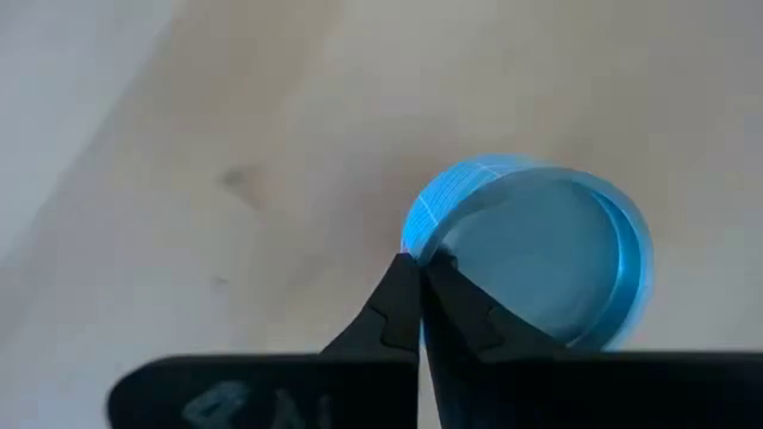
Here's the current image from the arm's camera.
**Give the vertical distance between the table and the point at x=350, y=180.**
0.0 centimetres

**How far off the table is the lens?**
14.6 centimetres

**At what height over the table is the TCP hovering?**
3.8 centimetres

